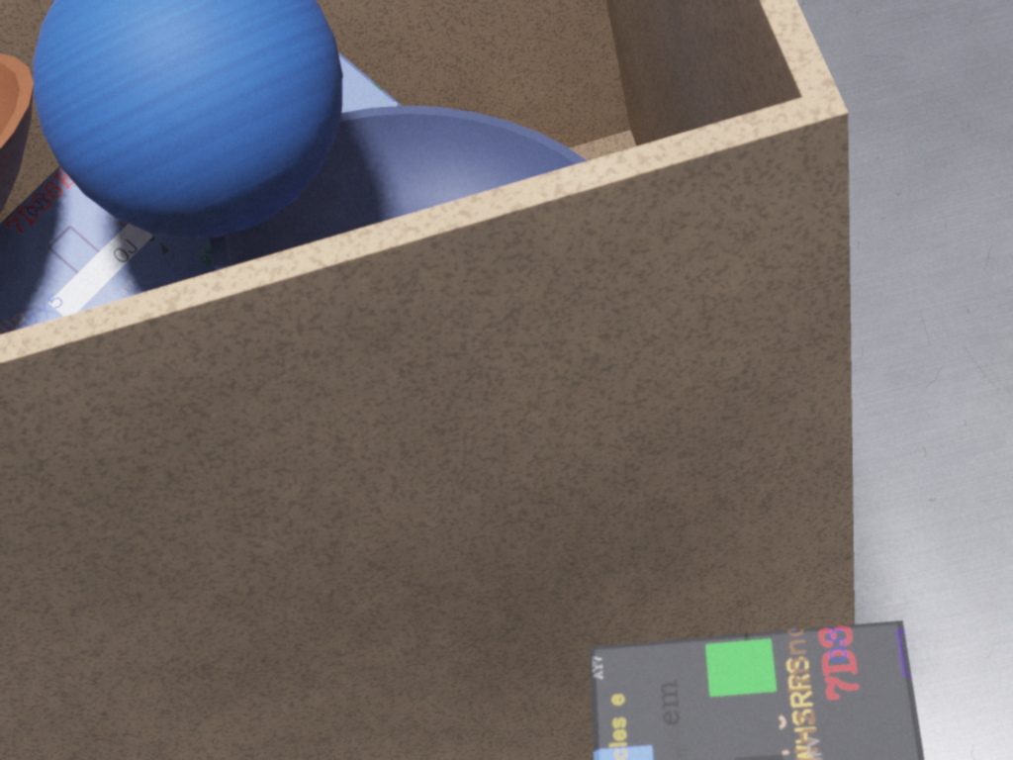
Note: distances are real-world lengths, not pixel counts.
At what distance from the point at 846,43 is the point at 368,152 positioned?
0.678 feet

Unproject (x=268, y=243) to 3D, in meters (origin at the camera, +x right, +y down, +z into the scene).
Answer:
(-0.049, -0.028, 0.329)

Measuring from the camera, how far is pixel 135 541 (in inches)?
9.62

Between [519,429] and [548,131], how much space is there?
0.251 meters

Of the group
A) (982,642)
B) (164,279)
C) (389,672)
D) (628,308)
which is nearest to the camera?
(628,308)

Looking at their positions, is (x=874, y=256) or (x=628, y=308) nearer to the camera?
(x=628, y=308)

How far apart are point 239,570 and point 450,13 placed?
0.719 feet

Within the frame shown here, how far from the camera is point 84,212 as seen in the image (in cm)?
34.0

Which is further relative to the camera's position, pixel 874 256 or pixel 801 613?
pixel 874 256

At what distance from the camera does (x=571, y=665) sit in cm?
31.8

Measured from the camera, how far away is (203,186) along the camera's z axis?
279mm

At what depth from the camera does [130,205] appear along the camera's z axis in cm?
28.4

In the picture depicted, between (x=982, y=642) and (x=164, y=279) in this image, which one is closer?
(x=164, y=279)

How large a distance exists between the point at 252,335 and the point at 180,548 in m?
0.055

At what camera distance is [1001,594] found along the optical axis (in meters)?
0.390

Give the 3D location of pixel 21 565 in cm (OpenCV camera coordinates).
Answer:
(-7.4, 2.8, 24.3)

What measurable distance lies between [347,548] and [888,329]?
223 mm

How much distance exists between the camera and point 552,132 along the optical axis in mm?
479

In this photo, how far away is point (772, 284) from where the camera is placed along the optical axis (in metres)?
0.224

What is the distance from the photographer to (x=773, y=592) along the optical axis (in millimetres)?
310

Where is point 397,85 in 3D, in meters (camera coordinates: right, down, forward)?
(-0.031, -0.084, 0.450)

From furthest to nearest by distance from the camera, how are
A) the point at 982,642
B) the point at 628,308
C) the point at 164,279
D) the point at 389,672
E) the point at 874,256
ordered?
the point at 874,256 > the point at 982,642 > the point at 164,279 > the point at 389,672 > the point at 628,308

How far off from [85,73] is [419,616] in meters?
0.112
